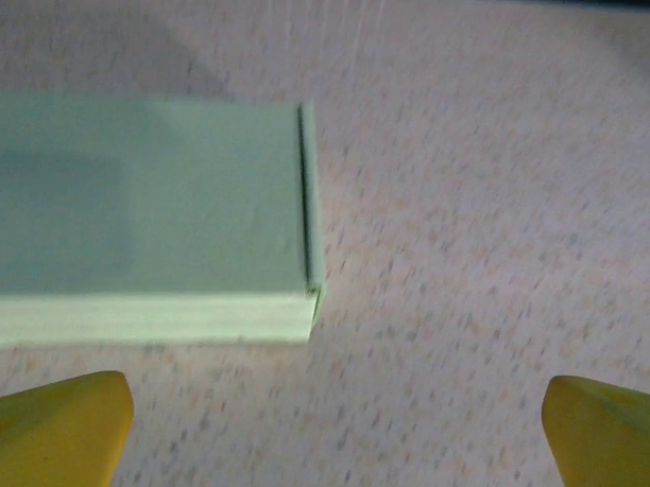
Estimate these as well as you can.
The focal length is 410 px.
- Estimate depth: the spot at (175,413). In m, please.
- 0.159 m.
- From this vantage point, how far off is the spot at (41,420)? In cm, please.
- 6.9 cm.
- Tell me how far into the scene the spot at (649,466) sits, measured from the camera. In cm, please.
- 6.2 cm.
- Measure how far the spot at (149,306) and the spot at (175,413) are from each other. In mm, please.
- 46 mm.
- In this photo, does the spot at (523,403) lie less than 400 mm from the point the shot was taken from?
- Yes.
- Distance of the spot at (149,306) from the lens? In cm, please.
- 14.5 cm.
